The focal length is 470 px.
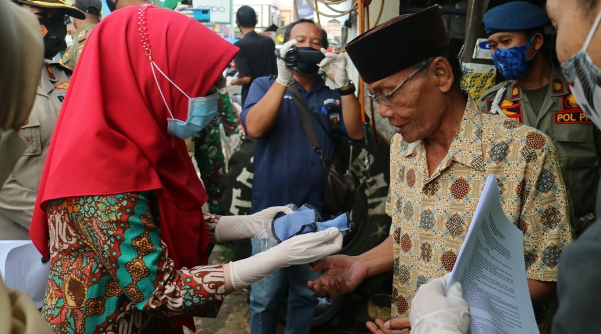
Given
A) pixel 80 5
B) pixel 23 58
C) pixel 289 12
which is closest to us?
pixel 23 58

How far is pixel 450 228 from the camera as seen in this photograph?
1726mm

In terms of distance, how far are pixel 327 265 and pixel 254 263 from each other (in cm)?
51

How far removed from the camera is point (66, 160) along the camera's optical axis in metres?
1.52

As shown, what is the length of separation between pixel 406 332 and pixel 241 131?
5.90 m

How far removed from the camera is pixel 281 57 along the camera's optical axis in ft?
10.2

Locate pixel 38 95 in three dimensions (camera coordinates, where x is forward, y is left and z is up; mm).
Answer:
(2760, 1539, 422)

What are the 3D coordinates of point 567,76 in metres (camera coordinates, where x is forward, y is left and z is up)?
(1.11, -0.63, 0.21)

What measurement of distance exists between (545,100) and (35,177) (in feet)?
10.3

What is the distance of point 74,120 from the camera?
5.12 ft

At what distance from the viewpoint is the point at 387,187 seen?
3.76m

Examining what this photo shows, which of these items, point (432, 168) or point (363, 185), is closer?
point (432, 168)

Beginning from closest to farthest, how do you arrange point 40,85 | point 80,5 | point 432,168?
point 432,168, point 40,85, point 80,5

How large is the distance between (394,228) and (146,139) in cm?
108

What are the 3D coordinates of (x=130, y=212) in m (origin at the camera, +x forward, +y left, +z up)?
(1.55, 0.56, -0.15)

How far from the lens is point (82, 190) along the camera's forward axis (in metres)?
1.50

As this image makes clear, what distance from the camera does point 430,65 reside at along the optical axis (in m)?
1.78

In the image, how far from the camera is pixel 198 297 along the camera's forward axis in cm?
163

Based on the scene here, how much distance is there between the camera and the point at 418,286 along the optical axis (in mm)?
1825

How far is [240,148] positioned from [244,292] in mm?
1352

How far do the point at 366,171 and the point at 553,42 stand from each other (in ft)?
5.30

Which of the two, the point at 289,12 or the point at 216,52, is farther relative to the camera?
the point at 289,12

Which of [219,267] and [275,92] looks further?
[275,92]
